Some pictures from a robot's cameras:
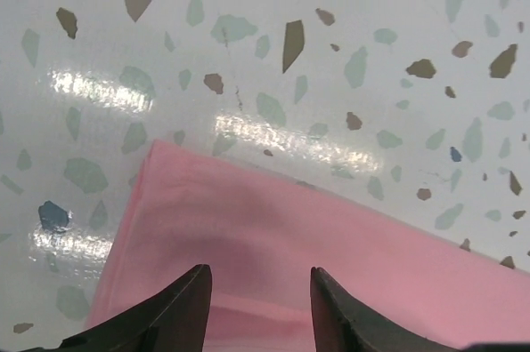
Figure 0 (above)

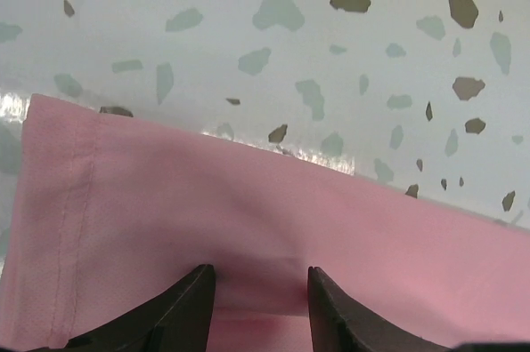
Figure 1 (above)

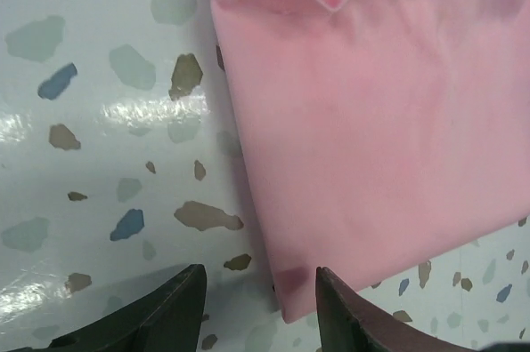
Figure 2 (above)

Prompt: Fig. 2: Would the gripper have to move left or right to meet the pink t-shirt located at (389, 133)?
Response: right

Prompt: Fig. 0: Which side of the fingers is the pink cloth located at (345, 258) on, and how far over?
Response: right 48 mm

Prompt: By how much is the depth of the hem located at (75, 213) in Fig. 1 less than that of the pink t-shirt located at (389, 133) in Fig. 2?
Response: 48 mm

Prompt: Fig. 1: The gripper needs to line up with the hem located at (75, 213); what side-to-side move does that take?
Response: left 69 mm

